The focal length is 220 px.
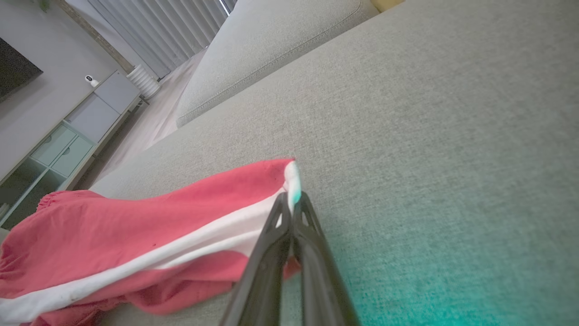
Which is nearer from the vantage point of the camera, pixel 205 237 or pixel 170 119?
pixel 205 237

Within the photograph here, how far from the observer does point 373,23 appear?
237 mm

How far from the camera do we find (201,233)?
0.117 m

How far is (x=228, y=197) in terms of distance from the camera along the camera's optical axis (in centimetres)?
13.1

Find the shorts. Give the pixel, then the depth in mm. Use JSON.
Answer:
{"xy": [135, 235], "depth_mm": 148}

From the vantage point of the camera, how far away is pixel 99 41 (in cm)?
267.2

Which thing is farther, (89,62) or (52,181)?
(89,62)

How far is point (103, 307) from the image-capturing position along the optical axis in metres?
0.153

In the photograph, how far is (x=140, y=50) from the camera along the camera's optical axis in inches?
129.39

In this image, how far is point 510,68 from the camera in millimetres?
117

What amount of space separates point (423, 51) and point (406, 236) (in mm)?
144

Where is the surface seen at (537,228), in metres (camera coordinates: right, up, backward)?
(0.091, -0.017, -0.077)

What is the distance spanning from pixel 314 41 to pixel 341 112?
35.6cm

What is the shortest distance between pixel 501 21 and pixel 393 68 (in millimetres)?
74

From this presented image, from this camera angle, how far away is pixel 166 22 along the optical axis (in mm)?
3057

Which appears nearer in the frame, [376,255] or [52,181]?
[376,255]

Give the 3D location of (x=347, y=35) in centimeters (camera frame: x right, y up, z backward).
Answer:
(6.6, 16.7, -25.3)

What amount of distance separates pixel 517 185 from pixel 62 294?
0.261m
